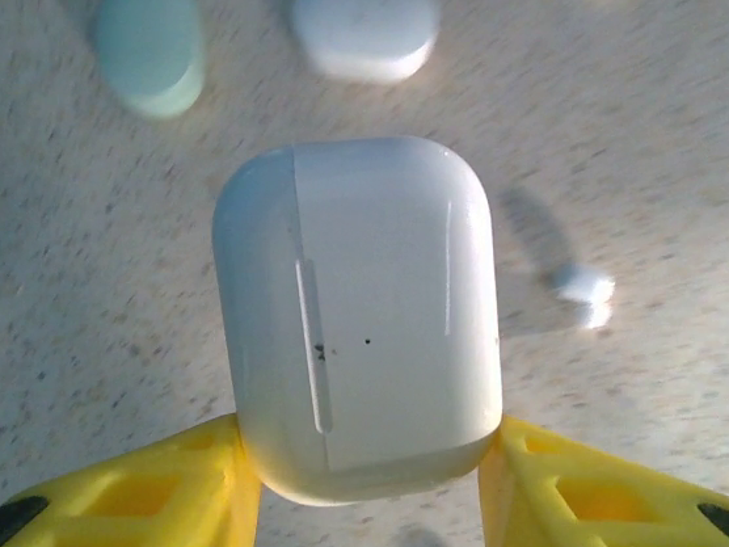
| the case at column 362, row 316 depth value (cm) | 7.4 |
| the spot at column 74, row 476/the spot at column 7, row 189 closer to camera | spot at column 74, row 476 |
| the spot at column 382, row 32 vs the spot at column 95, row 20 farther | spot at column 95, row 20 |
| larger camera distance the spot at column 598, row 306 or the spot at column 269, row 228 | spot at column 598, row 306 |
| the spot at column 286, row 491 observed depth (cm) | 7.9 |
